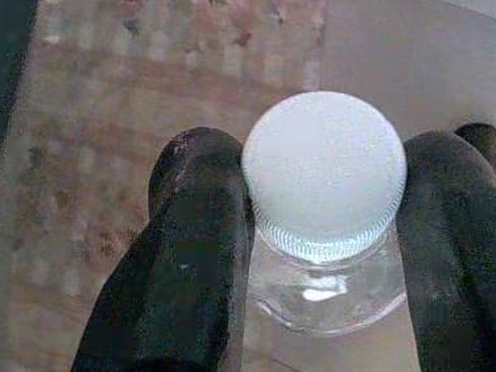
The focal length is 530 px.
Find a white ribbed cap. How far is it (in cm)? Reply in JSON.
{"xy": [323, 155], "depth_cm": 9.0}
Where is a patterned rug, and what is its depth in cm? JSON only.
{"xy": [153, 44], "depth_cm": 68.5}
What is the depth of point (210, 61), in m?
0.671
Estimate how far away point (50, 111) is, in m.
0.724
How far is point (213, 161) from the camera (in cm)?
8.5
